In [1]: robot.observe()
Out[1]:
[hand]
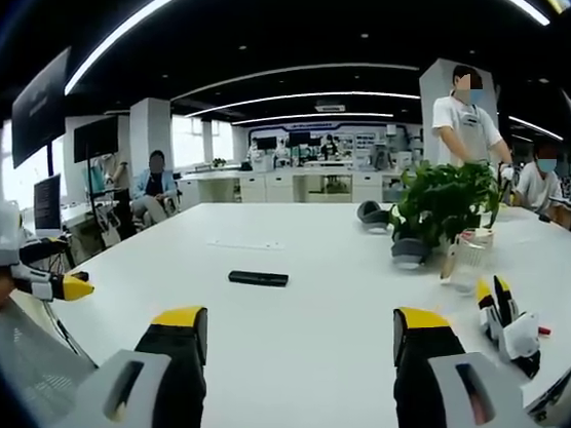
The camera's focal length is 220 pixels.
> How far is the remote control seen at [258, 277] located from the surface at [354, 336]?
274 mm
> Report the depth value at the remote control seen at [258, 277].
About 509 mm.
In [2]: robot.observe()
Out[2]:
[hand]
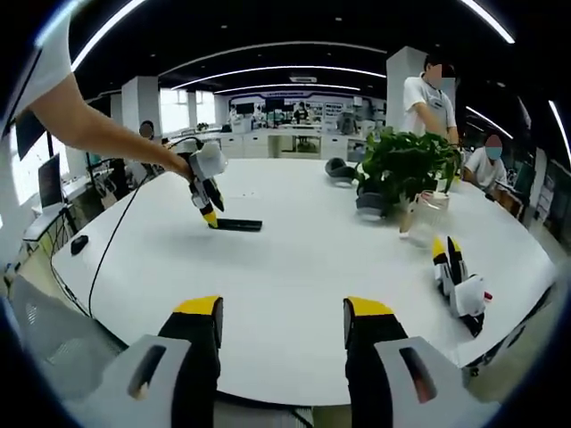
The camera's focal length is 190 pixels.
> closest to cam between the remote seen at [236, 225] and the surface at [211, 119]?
That's the remote seen at [236, 225].
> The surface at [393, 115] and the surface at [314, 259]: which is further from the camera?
It would be the surface at [393, 115].
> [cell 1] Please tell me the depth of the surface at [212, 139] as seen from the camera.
Its depth is about 5431 mm.
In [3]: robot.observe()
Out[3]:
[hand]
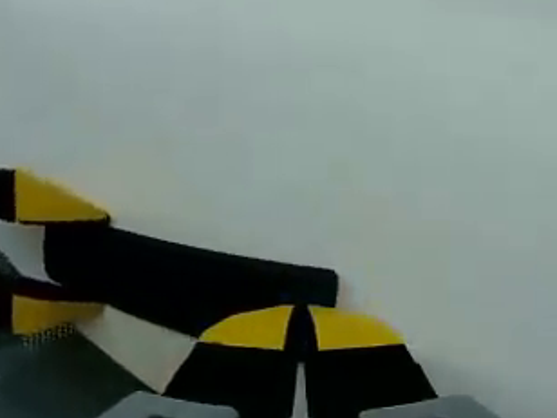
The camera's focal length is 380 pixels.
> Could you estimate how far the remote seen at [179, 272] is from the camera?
Maybe 147 mm.
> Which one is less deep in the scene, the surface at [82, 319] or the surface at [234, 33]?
The surface at [234, 33] is nearer.
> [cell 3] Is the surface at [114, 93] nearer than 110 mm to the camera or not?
No.
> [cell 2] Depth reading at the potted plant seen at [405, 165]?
Looks like 444 mm.
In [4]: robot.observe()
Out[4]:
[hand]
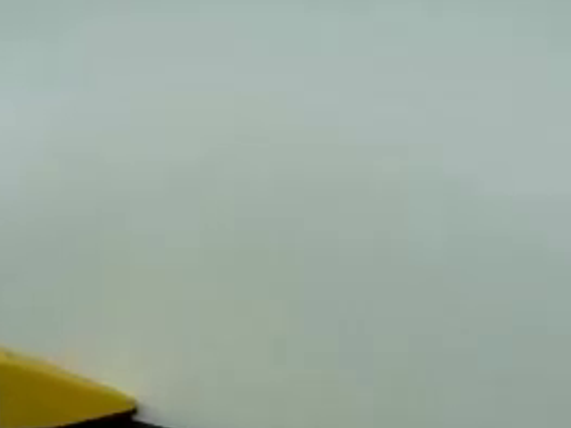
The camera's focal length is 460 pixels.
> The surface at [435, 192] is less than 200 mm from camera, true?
Yes.
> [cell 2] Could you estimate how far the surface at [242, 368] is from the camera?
186 mm, roughly.
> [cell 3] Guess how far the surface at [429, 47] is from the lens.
About 124 mm from the camera.
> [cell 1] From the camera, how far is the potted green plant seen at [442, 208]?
Around 451 mm.
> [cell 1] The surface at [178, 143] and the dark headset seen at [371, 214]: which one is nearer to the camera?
It's the dark headset seen at [371, 214].
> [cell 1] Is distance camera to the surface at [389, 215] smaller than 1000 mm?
Yes.
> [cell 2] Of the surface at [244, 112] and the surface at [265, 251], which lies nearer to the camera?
Should be the surface at [265, 251].
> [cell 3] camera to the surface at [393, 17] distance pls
The surface at [393, 17] sits about 128 mm away.
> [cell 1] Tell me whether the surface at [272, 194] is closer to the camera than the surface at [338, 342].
No.
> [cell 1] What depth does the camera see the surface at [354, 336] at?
I'd estimate 310 mm.
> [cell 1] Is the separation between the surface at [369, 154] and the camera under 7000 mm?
Yes.
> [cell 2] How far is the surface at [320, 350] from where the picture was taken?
It's roughly 211 mm from the lens.
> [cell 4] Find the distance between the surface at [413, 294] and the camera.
Around 123 mm.
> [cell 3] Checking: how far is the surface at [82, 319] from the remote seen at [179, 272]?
It's about 84 mm.
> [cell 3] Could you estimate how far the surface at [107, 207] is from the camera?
Around 174 mm.
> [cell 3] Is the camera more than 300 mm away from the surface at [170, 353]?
No.
